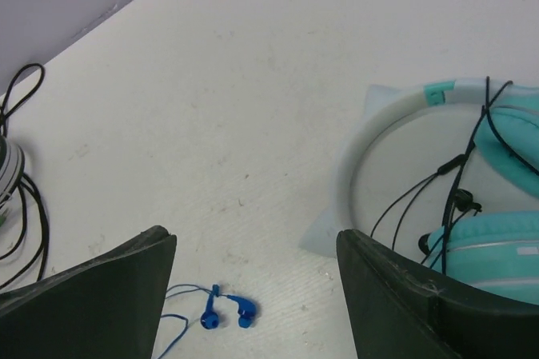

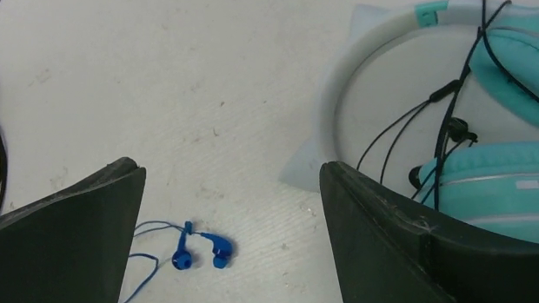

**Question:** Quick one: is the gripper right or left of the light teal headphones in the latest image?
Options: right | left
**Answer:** left

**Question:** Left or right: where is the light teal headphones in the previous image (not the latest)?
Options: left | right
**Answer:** right

